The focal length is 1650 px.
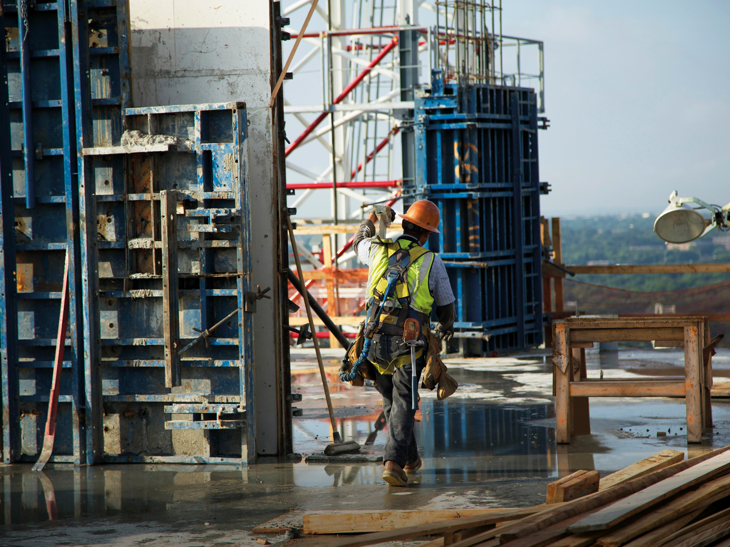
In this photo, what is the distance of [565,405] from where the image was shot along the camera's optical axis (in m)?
15.2

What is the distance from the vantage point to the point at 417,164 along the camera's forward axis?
92.0ft

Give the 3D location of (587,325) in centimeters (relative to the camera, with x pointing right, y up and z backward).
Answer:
(204, -48, -1517)

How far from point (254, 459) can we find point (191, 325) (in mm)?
1299

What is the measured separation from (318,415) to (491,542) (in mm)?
10412

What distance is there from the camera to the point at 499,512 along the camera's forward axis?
9586 millimetres

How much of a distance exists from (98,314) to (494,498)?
4.68 metres

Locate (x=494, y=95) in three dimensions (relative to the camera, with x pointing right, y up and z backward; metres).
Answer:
(2.24, 3.08, -28.56)

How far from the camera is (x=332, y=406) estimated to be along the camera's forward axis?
17.8 metres

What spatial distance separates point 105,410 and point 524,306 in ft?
50.2

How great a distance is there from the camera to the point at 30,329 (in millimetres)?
14971

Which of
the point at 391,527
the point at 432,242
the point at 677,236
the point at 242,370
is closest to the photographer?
the point at 391,527

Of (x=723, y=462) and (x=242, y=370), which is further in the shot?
(x=242, y=370)

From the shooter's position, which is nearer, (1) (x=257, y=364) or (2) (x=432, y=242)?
(1) (x=257, y=364)

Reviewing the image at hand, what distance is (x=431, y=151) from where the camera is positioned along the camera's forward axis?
28.2m

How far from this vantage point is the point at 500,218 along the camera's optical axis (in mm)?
28742

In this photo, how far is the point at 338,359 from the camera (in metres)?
27.1

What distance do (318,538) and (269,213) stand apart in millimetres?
5358

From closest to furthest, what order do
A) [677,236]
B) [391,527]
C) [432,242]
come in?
[391,527] → [677,236] → [432,242]

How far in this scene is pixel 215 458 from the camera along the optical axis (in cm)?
1445

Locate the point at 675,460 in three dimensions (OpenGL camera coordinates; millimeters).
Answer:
(2213, -1331, -11742)

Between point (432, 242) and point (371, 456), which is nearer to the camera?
point (371, 456)

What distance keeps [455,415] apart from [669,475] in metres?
7.62
